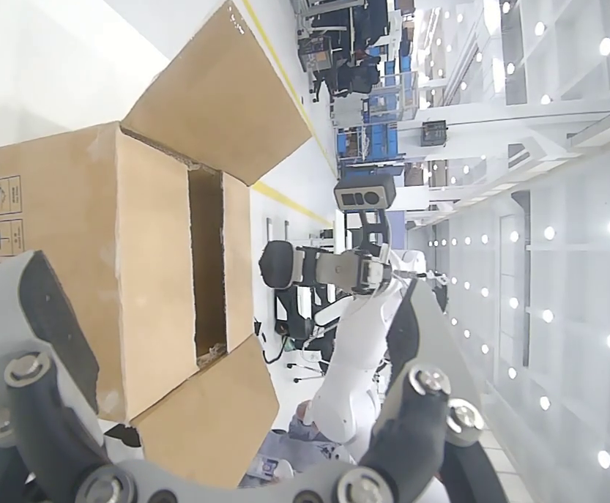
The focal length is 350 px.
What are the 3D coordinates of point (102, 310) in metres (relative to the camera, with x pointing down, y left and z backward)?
(0.046, 0.157, -0.249)

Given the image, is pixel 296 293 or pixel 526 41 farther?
pixel 526 41

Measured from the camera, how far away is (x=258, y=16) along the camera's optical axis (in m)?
3.081

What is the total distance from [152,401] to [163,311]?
0.078m

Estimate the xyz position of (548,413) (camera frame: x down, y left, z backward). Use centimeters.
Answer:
(333.0, -500.8, -770.4)

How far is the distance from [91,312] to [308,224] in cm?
486.9

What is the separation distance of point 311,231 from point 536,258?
5.468 meters

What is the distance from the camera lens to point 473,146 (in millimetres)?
7747

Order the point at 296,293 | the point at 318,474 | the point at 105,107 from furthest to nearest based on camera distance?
the point at 296,293
the point at 105,107
the point at 318,474

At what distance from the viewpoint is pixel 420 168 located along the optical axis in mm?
8532

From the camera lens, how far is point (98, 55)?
43.1cm

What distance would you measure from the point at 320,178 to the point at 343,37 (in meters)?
2.069

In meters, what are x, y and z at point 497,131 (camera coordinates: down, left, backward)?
(-2.347, -3.756, -7.501)

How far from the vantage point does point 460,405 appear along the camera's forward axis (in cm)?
8.6

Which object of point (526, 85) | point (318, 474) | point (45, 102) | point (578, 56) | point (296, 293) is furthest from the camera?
point (526, 85)

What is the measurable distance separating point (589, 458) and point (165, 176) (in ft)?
31.091

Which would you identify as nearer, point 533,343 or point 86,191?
point 86,191

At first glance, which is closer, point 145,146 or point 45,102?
point 145,146

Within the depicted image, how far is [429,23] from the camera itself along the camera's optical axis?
7.422m

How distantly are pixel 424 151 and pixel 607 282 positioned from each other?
155.40 inches

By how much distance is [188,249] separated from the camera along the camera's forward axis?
0.349 metres

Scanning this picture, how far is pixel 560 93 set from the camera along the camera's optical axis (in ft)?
22.077

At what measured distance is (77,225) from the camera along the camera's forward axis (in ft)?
0.835
